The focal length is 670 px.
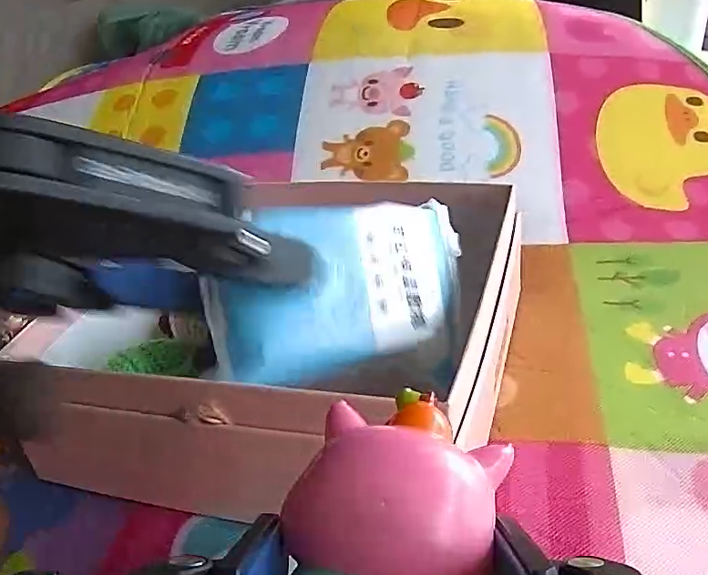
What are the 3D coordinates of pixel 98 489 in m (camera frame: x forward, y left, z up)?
(0.276, 0.113, -0.086)

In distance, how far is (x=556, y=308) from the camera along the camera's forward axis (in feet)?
1.226

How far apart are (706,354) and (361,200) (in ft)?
0.682

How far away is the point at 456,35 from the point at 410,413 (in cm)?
48.6

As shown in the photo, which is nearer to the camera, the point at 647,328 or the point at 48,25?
the point at 647,328

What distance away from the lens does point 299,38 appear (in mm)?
590

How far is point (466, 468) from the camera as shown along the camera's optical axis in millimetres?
125

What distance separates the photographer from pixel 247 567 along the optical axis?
0.104m

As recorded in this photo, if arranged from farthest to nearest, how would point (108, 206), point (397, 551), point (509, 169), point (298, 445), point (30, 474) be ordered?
point (509, 169), point (30, 474), point (298, 445), point (108, 206), point (397, 551)

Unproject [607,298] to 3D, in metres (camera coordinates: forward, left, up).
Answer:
(0.377, -0.146, -0.004)

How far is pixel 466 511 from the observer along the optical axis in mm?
119

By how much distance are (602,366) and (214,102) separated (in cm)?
39.1

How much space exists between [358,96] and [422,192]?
0.190 m

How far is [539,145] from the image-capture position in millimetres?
487

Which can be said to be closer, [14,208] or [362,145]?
[14,208]

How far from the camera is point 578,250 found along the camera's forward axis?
42.5 cm

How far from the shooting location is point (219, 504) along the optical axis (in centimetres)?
25.5

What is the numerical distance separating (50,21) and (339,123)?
3.349 ft

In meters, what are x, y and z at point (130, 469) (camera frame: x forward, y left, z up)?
(0.261, 0.091, -0.072)

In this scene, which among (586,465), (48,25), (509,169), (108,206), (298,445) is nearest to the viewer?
(108,206)

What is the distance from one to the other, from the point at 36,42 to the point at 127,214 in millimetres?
1347

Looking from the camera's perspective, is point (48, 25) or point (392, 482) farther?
point (48, 25)

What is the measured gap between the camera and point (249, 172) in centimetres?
52.1
